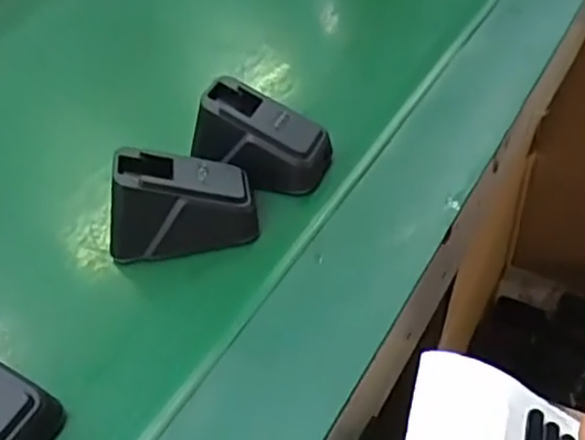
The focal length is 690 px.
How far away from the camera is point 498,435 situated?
0.772 ft

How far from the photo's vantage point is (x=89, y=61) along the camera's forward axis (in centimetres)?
183.4

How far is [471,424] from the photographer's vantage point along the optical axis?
237 mm

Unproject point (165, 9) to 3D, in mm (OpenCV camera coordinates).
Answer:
(-311, -513, 1694)

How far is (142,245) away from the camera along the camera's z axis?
31.5cm

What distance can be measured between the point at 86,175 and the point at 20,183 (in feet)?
0.610

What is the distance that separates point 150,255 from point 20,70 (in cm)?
167.2

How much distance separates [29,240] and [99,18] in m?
0.728

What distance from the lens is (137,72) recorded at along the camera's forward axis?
188.7 cm

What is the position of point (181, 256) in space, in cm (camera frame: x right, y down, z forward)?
(-5.1, 1.7, 31.8)

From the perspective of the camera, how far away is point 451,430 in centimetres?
23.7

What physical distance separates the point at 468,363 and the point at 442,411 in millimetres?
21

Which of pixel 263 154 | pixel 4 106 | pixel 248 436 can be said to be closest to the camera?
pixel 248 436

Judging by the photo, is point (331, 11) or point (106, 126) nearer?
point (331, 11)

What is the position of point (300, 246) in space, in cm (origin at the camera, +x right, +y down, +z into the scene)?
(0.4, 1.2, 32.1)

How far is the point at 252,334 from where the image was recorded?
276 mm

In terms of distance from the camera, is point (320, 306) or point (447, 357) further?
point (320, 306)

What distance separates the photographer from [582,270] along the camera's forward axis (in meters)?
0.933

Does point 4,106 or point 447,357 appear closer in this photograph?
point 447,357

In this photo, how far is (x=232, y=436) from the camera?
243mm

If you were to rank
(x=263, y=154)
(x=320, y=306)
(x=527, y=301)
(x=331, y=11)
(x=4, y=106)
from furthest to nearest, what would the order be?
(x=4, y=106), (x=331, y=11), (x=527, y=301), (x=263, y=154), (x=320, y=306)

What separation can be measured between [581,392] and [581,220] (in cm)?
22.2

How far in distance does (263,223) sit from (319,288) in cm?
5.1
